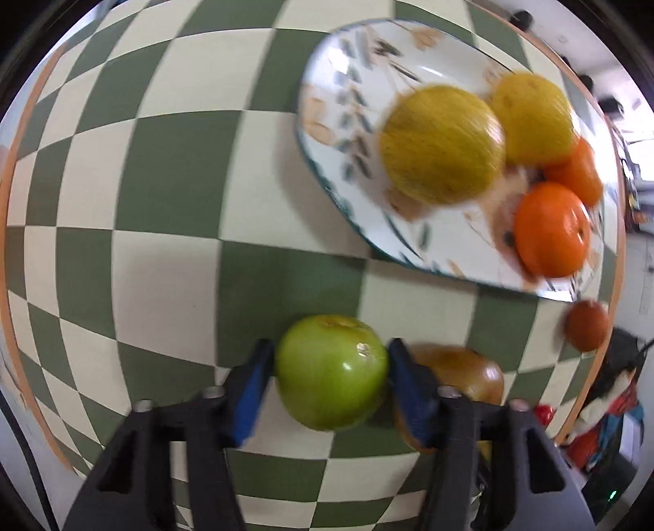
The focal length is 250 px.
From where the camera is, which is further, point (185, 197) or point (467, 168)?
point (185, 197)

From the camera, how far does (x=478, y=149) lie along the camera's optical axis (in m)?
0.070

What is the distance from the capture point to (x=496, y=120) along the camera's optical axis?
0.065 m

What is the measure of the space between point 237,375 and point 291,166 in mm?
104

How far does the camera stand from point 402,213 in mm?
120

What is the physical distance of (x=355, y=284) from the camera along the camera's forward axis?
0.135m

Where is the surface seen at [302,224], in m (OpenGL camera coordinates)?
(-0.014, 0.027, -0.127)

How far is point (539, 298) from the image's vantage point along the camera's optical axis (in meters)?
0.155

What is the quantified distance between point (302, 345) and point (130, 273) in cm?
11.8

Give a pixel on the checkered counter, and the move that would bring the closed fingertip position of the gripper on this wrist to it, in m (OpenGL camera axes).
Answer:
(163, 261), offset (-0.095, 0.044, 0.009)

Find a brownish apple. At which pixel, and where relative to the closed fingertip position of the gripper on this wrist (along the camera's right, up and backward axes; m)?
[469,367], offset (0.069, -0.009, 0.028)

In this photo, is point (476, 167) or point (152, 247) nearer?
point (476, 167)

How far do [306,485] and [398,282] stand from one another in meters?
0.186

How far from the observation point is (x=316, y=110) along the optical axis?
96mm

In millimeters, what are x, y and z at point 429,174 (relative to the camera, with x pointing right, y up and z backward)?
(38, 39, -83)

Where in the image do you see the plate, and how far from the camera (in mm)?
[348, 106], 107 mm

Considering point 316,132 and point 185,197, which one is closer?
point 316,132

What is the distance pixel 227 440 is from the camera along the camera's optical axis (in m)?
0.063

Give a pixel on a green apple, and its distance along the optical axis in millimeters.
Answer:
[332, 372], 94 millimeters

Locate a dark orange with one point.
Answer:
(587,325)

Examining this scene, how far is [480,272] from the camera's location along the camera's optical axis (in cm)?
11.7

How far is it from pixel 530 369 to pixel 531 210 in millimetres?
160
